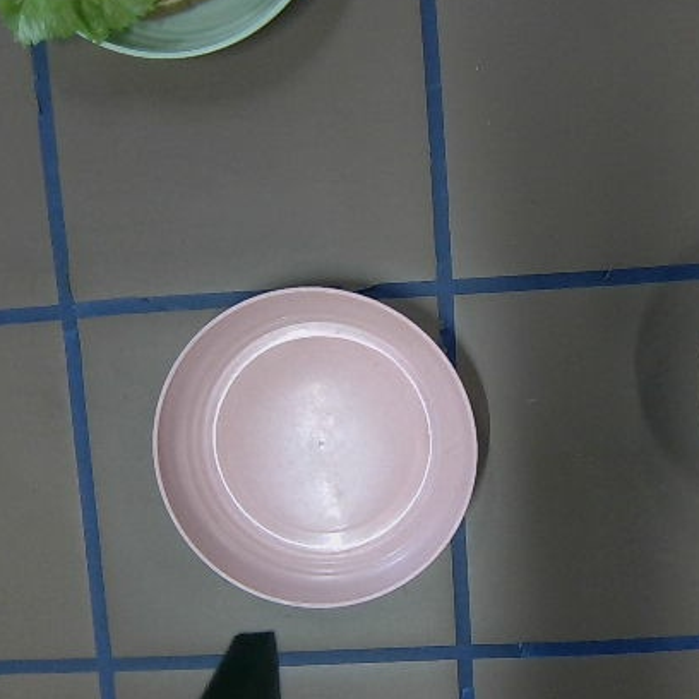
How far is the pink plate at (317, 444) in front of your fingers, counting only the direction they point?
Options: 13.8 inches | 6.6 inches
13.8 inches
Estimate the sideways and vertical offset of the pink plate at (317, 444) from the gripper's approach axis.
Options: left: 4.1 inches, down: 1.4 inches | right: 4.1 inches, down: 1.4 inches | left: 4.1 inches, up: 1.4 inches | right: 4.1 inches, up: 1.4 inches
left: 4.1 inches, down: 1.4 inches
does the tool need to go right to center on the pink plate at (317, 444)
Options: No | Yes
No
